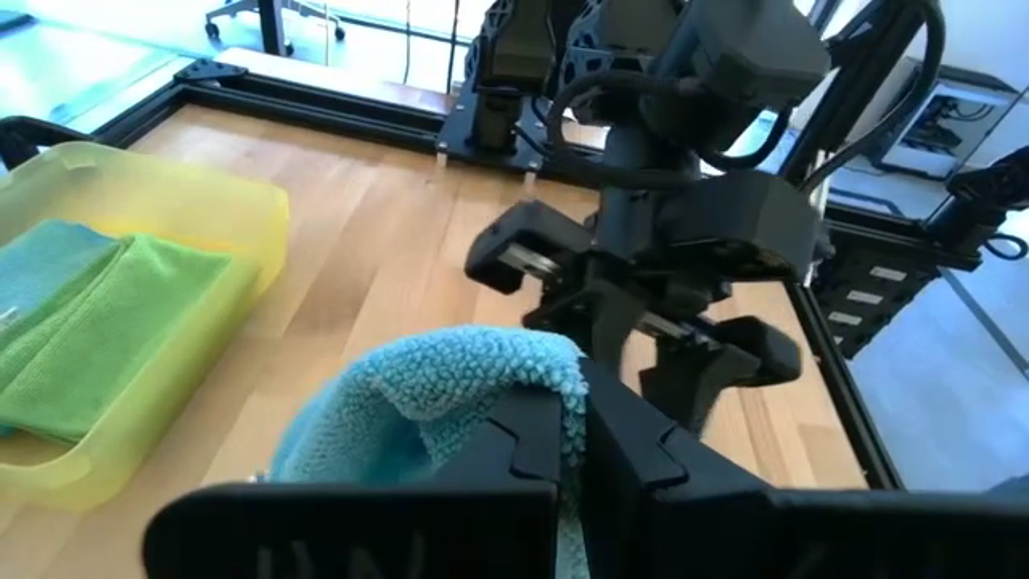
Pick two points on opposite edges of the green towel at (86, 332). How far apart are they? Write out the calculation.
Physical span ≈ 14.9 cm
Edges: (8, 424), (166, 241)
Apparent span = √((166 - 8)² + (424 - 241)²) = 242 px
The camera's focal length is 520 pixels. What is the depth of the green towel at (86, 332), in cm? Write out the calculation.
Distance from the camera = focal length × physical span / apparent span = 520 × 14.9 / 242 = 32.0 cm
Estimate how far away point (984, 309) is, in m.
2.074
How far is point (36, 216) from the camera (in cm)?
39.6
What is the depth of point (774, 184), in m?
0.215
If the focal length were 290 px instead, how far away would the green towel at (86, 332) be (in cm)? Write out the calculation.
Distance from the camera = focal length × physical span / apparent span = 290 × 14.9 / 242 = 17.9 cm
